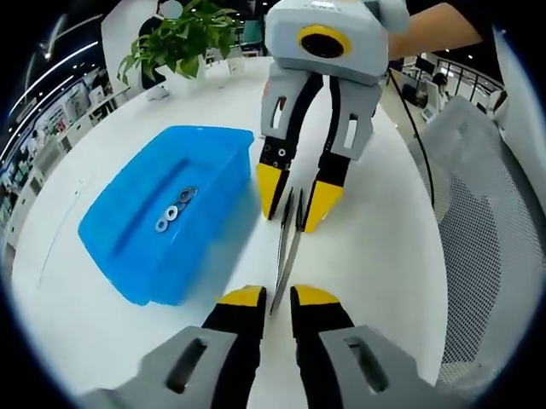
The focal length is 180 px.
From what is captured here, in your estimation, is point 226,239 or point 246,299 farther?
point 226,239

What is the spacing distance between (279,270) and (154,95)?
0.731 m

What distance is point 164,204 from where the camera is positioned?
16.8 centimetres

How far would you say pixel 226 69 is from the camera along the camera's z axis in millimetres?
717

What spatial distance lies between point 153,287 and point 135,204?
0.127 m

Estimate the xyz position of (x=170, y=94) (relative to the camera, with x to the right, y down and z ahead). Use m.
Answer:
(-0.389, -0.408, 0.480)

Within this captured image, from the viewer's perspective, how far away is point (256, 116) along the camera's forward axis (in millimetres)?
300

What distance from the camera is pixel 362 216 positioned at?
0.165 metres

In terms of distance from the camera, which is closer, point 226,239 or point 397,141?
point 226,239

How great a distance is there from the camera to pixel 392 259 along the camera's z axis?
13.5 centimetres

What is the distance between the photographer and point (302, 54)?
81 mm

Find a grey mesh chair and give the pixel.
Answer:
(486, 247)

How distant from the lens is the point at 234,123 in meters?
0.283

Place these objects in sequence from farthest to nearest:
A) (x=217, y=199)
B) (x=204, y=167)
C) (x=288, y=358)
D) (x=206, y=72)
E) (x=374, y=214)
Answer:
(x=206, y=72)
(x=204, y=167)
(x=374, y=214)
(x=217, y=199)
(x=288, y=358)

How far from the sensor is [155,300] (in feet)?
0.268

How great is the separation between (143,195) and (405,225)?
0.294m

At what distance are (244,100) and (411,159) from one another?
1.205 feet

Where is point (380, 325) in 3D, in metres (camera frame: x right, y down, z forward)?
(0.082, 0.094, 0.100)
